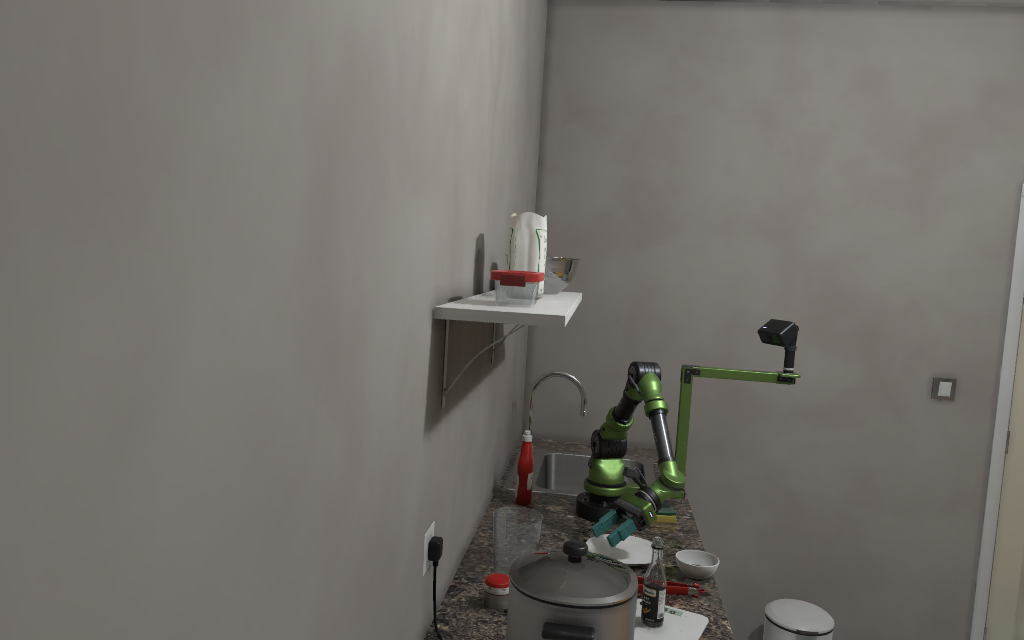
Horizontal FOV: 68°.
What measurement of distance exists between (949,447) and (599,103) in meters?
1.946

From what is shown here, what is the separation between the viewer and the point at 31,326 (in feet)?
1.366

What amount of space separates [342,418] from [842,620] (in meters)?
2.902

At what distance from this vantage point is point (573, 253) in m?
3.136

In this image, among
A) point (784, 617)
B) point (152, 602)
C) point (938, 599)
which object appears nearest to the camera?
point (152, 602)

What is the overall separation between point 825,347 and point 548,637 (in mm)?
2281

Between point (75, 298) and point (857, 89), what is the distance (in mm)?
3092

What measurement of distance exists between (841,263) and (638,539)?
157.8 cm

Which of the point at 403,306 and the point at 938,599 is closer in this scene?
the point at 403,306

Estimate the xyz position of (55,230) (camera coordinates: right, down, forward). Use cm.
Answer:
(-25.7, -5.0, 42.9)

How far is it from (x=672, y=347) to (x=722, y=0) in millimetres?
1374

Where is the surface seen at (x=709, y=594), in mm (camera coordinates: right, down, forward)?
(460, 640, 1779)

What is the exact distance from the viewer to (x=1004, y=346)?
295.0 centimetres

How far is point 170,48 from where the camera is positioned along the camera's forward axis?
527 millimetres

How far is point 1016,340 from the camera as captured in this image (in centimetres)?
294.5

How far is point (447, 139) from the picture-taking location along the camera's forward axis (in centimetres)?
141.4

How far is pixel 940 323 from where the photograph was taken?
9.781 ft

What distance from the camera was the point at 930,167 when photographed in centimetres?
294.0

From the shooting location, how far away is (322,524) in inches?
35.11

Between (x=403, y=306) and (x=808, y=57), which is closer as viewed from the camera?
(x=403, y=306)

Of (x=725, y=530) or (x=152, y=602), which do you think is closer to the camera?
(x=152, y=602)

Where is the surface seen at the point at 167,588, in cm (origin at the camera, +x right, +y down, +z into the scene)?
(-25.7, 20.0, 57.0)

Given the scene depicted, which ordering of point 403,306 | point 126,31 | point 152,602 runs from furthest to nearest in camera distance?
point 403,306, point 152,602, point 126,31
